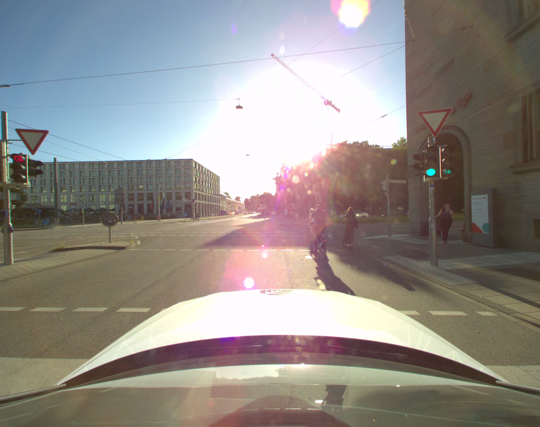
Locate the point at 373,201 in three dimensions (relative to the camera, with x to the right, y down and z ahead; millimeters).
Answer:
(18303, -1918, 36977)

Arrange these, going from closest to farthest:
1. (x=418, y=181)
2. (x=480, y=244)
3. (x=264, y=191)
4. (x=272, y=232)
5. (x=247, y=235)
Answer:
(x=480, y=244)
(x=418, y=181)
(x=247, y=235)
(x=272, y=232)
(x=264, y=191)

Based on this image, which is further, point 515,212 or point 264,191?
point 264,191

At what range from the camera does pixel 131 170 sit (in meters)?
79.7

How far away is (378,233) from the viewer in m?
13.1

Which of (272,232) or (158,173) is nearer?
(272,232)

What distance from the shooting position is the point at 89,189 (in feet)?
262

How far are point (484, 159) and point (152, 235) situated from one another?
16.9 metres

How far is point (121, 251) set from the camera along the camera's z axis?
7.91 m

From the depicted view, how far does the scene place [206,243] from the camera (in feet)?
32.7

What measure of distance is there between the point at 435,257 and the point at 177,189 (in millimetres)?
85494

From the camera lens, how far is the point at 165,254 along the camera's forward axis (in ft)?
24.1

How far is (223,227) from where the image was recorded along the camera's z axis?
19.5 meters

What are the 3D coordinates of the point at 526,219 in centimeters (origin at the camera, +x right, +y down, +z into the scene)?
(753, 22, 603)

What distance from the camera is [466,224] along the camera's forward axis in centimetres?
788

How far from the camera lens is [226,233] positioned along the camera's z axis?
1423 centimetres

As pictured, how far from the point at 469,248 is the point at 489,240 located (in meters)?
0.60

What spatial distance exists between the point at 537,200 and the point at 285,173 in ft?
139

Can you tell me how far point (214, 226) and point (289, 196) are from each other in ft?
79.5

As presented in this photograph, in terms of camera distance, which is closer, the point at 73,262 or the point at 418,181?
the point at 73,262

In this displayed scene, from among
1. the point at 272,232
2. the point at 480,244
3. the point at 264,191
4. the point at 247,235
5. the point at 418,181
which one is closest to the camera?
the point at 480,244

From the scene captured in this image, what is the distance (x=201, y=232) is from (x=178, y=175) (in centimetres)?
7339

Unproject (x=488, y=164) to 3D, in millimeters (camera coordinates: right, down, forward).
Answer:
(7487, -1631, 7046)
